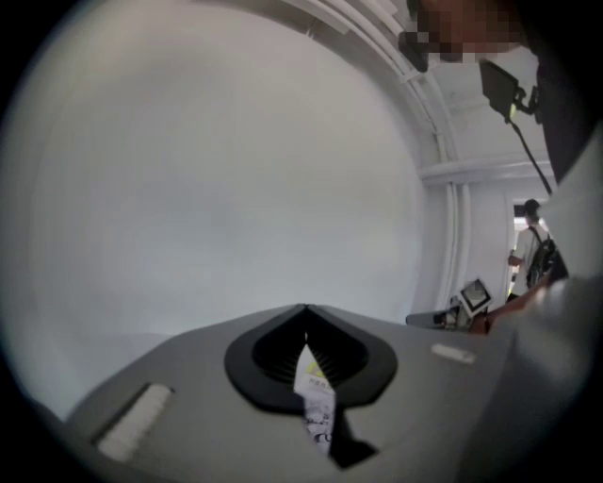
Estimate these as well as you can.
> closest to cam between point (320, 133) and point (268, 171)?
Point (268, 171) is nearer.
> closest to cam between point (187, 322) and point (429, 268)?
Point (187, 322) is nearer.
> What depth would a depth sensor at the camera report for point (169, 254)? Answer in millimetres.
329 mm from the camera.
